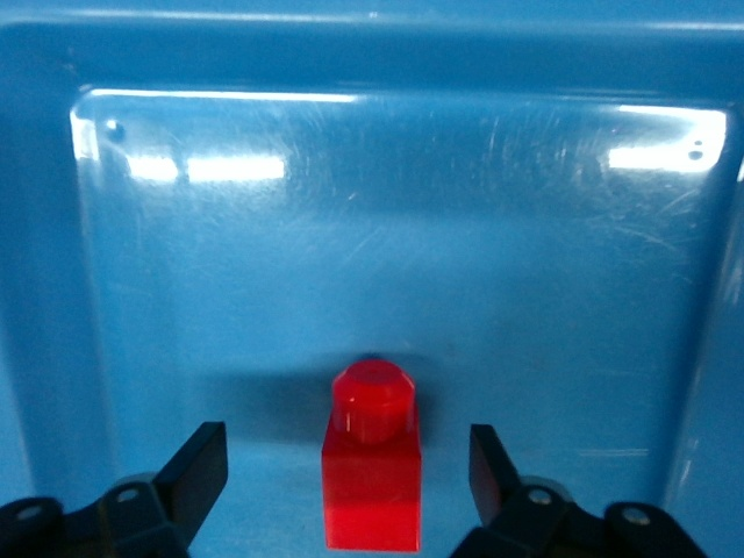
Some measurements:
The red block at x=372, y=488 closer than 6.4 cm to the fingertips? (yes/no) yes
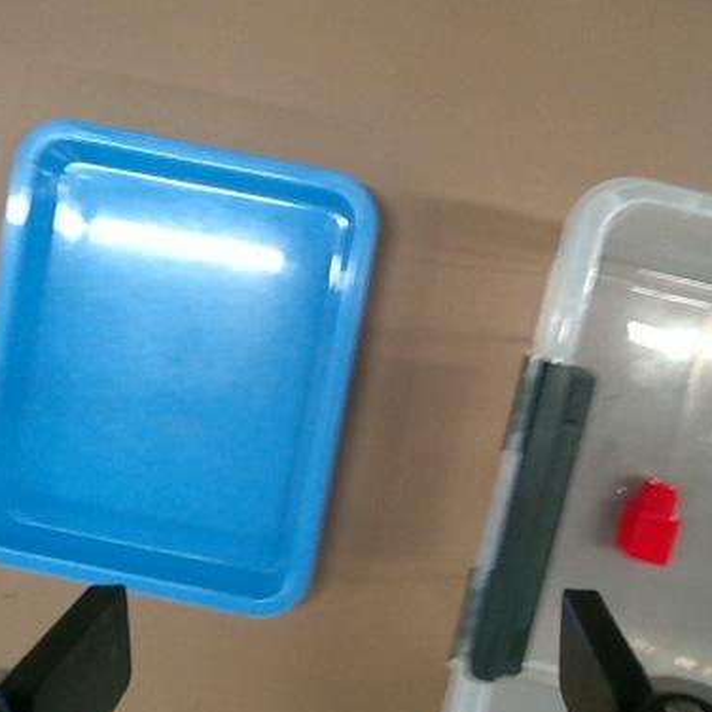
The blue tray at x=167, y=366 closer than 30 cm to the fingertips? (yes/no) no
